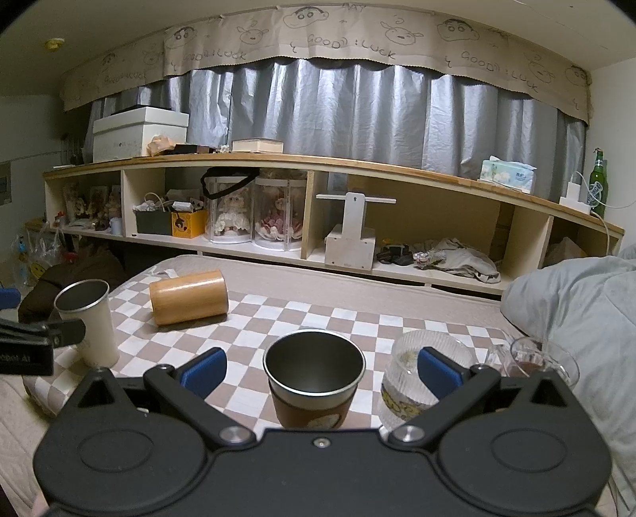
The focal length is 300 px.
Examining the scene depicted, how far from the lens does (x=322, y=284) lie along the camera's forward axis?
698 millimetres

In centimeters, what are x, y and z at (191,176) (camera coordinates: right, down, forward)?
(-53.3, -40.3, 106.1)

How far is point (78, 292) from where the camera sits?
0.977 feet

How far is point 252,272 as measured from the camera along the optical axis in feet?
2.421

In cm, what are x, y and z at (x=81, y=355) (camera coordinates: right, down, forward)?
(-31.9, 10.3, 28.2)

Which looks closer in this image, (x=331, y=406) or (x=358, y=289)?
(x=331, y=406)

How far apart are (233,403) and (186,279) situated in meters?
0.215

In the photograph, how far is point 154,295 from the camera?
0.387 m

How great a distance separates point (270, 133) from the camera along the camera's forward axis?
986mm

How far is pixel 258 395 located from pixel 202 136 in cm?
107.6

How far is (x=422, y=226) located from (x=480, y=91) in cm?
56.8

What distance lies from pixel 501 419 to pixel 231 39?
1328mm

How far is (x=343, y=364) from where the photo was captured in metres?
0.261

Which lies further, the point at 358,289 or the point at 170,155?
the point at 170,155

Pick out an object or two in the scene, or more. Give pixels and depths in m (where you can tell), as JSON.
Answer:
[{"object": "upright brown-sleeved steel cup", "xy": [314, 378], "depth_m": 0.274}, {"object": "ribbed glass", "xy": [413, 378]}, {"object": "grey pillow", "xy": [576, 302], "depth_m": 0.446}, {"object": "small glass cup", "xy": [536, 358]}]

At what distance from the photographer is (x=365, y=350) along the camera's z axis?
0.410 metres

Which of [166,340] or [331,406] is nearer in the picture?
[331,406]

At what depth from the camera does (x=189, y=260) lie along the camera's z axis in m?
0.785
